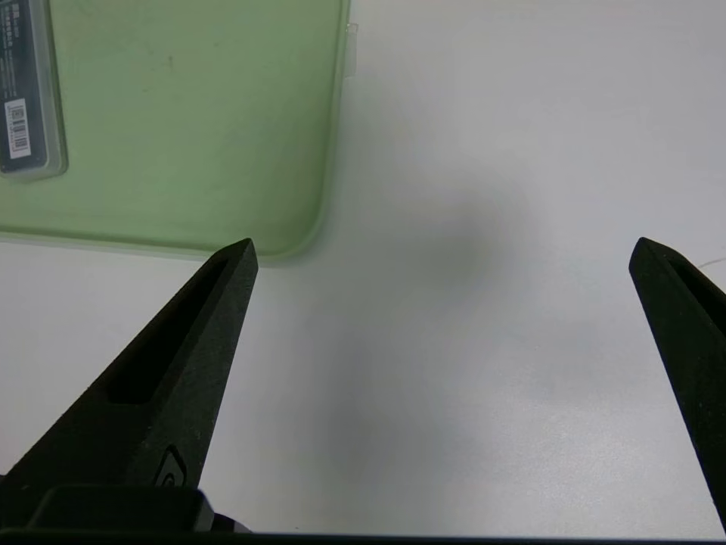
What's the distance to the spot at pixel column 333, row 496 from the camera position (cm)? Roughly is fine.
27 centimeters.

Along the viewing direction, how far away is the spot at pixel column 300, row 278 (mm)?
277 millimeters.

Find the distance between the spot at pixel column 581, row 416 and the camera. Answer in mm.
242 millimeters.

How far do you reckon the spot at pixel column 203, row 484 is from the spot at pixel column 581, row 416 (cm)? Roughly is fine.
21 centimeters.

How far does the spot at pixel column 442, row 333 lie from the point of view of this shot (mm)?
259 millimeters.

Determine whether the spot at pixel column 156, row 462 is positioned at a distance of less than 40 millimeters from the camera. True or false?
False.

